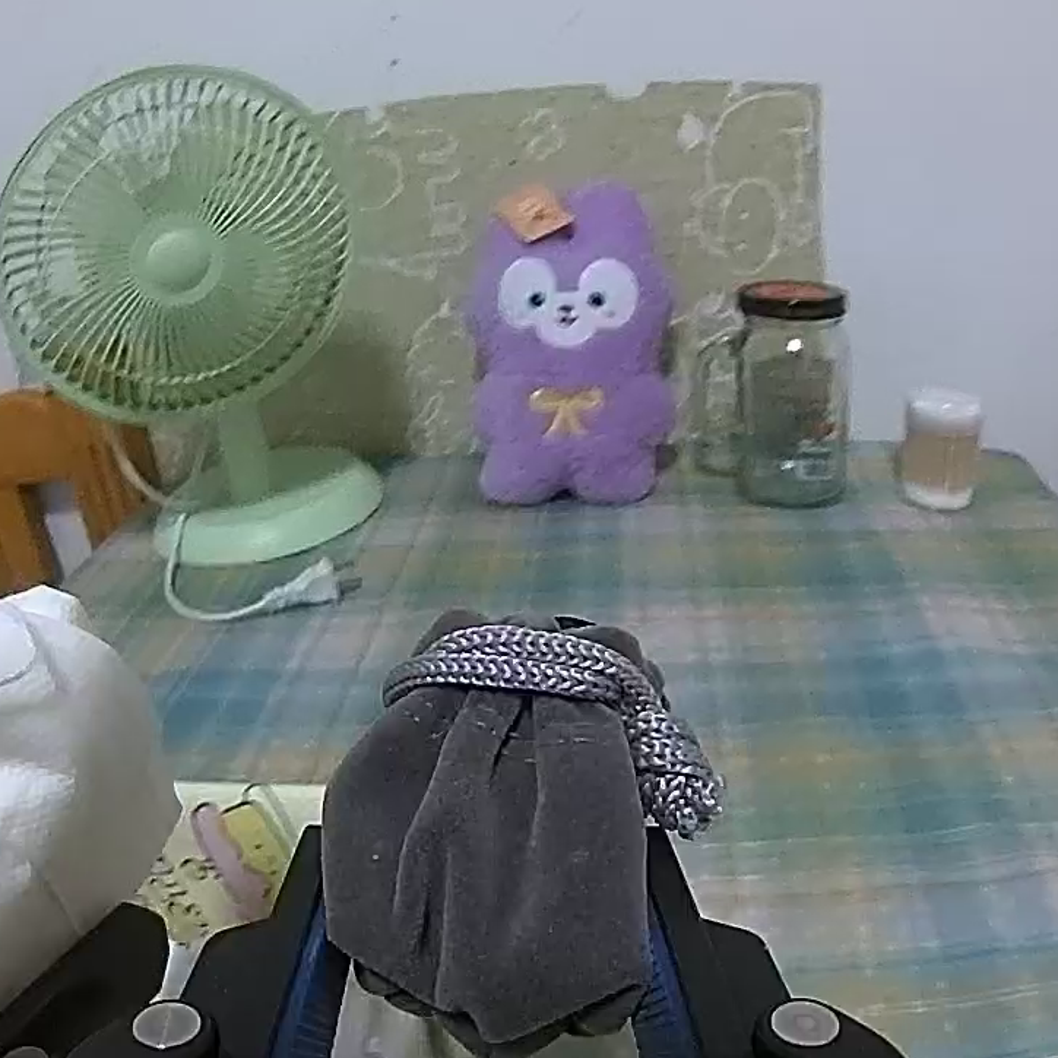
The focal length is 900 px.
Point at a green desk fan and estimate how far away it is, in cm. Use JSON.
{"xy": [177, 224], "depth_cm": 43.7}
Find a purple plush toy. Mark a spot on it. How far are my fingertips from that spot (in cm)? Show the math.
Where the fingertips would meet: at (489, 875), depth ≈ 12.9 cm
Purple plush toy: at (575, 408), depth ≈ 56.8 cm
Ahead = object depth - fingertip depth = 56.8 - 12.9 = 43.9 cm
Right of the fingertips ≈ 5.9 cm
Down from the fingertips ≈ -17.7 cm
Distance = √(ahead² + right² + down²) = √(43.9² + 5.9² + (-17.7)²) = 47.7 cm
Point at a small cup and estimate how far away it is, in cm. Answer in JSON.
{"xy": [940, 421], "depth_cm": 52.1}
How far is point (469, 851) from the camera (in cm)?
10.2
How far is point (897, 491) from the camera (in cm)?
57.7
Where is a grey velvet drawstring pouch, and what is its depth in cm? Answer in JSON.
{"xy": [485, 817], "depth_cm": 10.5}
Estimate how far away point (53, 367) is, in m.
0.472
